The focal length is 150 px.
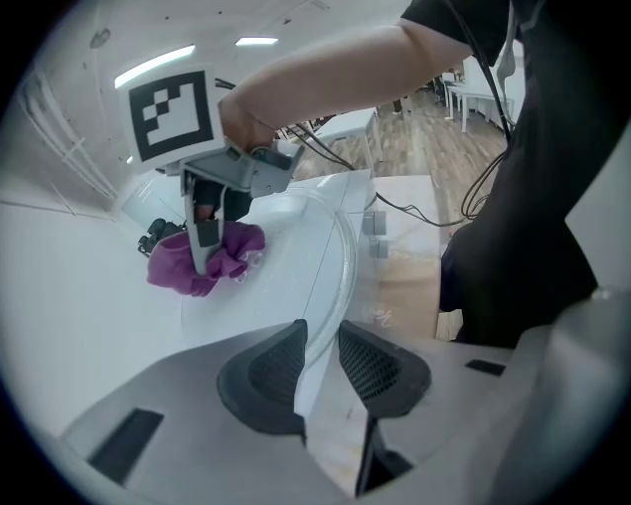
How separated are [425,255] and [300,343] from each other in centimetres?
38.7

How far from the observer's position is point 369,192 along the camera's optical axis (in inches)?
7.37

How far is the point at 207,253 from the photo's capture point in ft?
0.42

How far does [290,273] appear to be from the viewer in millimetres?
151

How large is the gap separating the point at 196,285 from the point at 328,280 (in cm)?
14.3

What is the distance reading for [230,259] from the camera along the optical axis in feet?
0.50

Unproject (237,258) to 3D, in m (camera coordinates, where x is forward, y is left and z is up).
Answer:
(0.163, 0.090, -0.008)

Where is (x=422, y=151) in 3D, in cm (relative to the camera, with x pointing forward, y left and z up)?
(186.1, -176.6, 166.5)

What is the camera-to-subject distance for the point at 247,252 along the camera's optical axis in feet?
0.56

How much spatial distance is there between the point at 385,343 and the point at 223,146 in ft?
0.53

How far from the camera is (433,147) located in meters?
1.83

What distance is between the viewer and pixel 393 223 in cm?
42.8

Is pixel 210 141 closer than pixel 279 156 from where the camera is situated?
Yes

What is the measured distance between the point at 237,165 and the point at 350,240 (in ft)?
0.39

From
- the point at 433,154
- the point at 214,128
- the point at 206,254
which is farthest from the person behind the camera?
the point at 433,154

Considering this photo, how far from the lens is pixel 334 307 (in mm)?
122

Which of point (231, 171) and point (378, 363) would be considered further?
point (231, 171)
